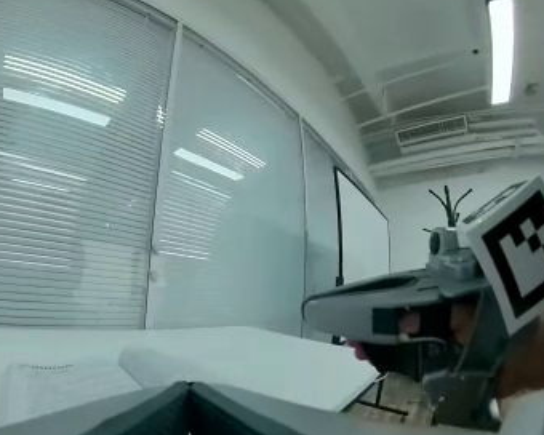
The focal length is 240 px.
Give me the range from the camera to the spot at pixel (x=386, y=320). Answer in a sentence. -> The camera is 0.162 m from the spot at pixel (x=386, y=320).
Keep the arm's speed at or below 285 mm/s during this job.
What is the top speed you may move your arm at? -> I may move my arm at up to 285 mm/s.
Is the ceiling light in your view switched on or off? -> The ceiling light is switched on.
What's the distance to the spot at pixel (x=64, y=386) from the camera position? Tell me briefly. -> Depth: 0.190 m.
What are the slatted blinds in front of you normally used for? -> They are normally used to block light and give privacy.
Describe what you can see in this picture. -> I see a room with glass panels and blinds on the left, a white table below them, a white board with a dark frame further back, and a hand-held grey device with a black-and-white square marker on the right.
